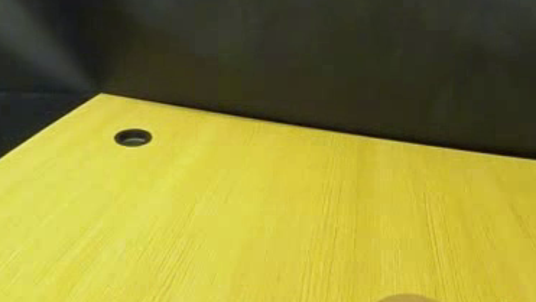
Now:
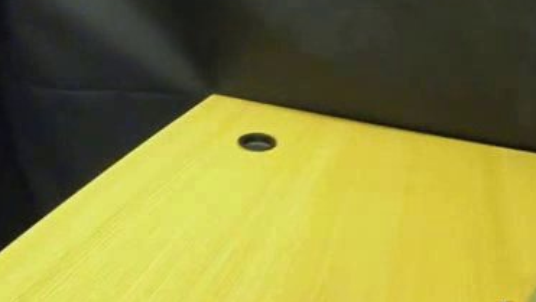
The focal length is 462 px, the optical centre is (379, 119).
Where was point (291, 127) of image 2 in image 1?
[168, 123]
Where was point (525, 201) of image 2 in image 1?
[397, 191]
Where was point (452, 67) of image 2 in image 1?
[323, 58]
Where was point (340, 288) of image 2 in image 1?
[186, 274]
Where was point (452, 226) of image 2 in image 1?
[310, 214]
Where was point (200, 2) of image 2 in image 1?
[82, 2]
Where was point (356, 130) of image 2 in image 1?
[231, 124]
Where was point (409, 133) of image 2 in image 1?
[285, 126]
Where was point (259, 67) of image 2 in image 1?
[141, 65]
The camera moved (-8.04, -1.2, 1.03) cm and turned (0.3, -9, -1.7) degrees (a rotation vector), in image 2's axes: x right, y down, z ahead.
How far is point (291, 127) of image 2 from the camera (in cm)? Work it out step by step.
Same point in image 1: (168, 123)
Lens distortion: too large to triangulate
Depth by eye ≈ 65.3 cm
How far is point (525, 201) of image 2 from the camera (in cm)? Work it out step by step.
Same point in image 1: (397, 191)
Lens distortion: too large to triangulate
Depth by eye ≈ 55.6 cm
